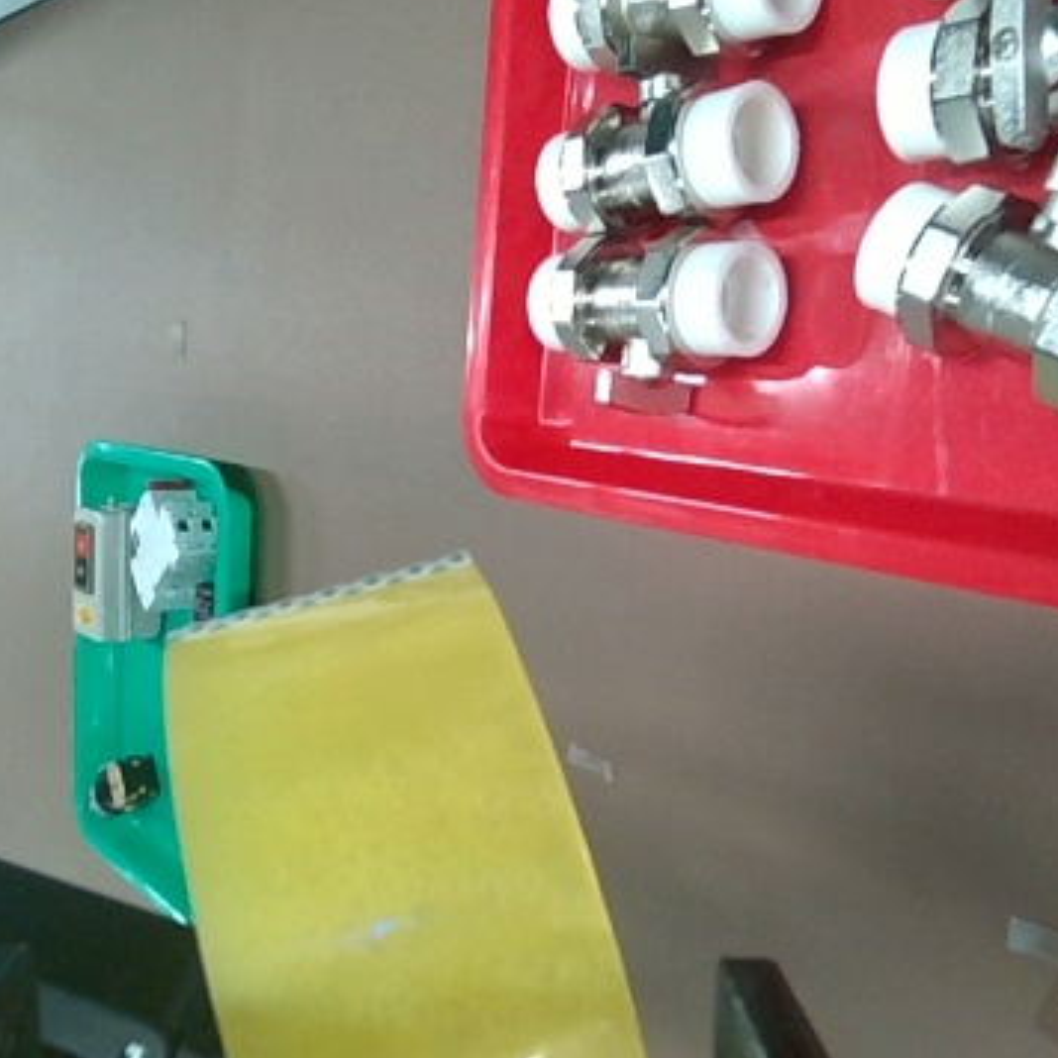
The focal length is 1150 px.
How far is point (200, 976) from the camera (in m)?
0.224
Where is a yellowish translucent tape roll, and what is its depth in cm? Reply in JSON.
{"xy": [408, 946], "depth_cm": 15.8}
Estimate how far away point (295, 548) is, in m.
0.721
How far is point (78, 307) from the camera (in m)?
0.988
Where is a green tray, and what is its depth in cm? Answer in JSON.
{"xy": [117, 676], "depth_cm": 92.7}
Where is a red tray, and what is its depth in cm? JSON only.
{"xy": [845, 447], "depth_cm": 41.0}
